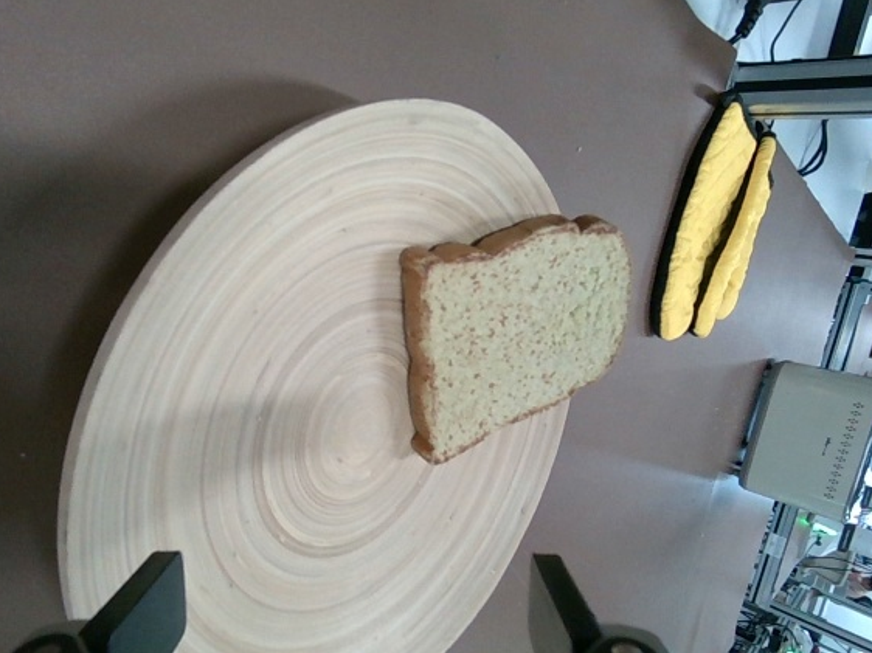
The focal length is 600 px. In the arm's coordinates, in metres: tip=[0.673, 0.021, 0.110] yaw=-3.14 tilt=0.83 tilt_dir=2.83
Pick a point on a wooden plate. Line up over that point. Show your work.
Wooden plate: pixel (242, 427)
Where the gripper would land: (190, 478)
Error right in the picture ~ 0.028 m
Error up in the picture ~ 0.011 m
Picture right, in the arm's axes = (cos(yaw), sin(yaw)) = (cos(-3.14), sin(-3.14)) = (-1.000, -0.002)
Picture up, in the arm's axes = (-sin(yaw), cos(yaw)) = (0.002, -1.000)
Move = error right * picture right + error up * picture up = 0.028 * (-1.000, -0.002) + 0.011 * (0.002, -1.000) = (-0.028, -0.011) m
Target = tip + move = (0.673, 0.021) + (-0.028, -0.011) = (0.645, 0.010) m
Distance to move = sqrt((-0.028)**2 + (-0.011)**2) = 0.030 m
Already lined up (within 0.02 m)? 0.030 >= 0.02, so no
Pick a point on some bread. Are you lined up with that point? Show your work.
Bread: pixel (515, 317)
Where the gripper would land: (190, 478)
Error right in the picture ~ 0.174 m
Error up in the picture ~ 0.034 m
Picture right, in the arm's axes = (cos(yaw), sin(yaw)) = (cos(-3.14), sin(-3.14)) = (-1.000, -0.002)
Picture up, in the arm's axes = (-sin(yaw), cos(yaw)) = (0.002, -1.000)
Move = error right * picture right + error up * picture up = 0.174 * (-1.000, -0.002) + 0.034 * (0.002, -1.000) = (-0.174, -0.034) m
Target = tip + move = (0.673, 0.021) + (-0.174, -0.034) = (0.499, -0.013) m
Distance to move = sqrt((-0.174)**2 + (-0.034)**2) = 0.177 m
Lined up (within 0.02 m)? 0.177 >= 0.02, so no
